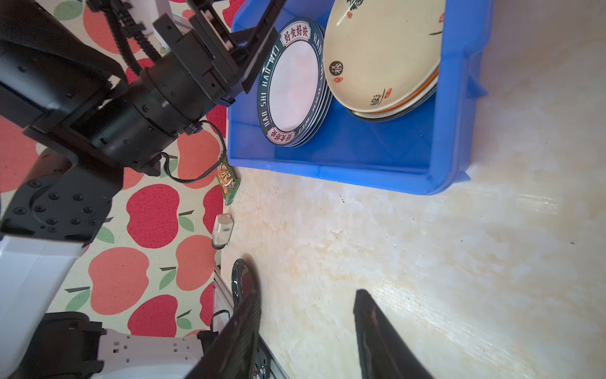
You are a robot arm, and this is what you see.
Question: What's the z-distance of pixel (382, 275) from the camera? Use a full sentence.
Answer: Pixel (382, 275) lies at roughly 10.1in from the camera.

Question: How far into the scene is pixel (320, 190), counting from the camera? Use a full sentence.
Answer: The distance between the camera and pixel (320, 190) comes out to 13.4in.

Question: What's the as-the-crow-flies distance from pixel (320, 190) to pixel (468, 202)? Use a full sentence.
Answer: The estimated distance from pixel (468, 202) to pixel (320, 190) is 7.6in.

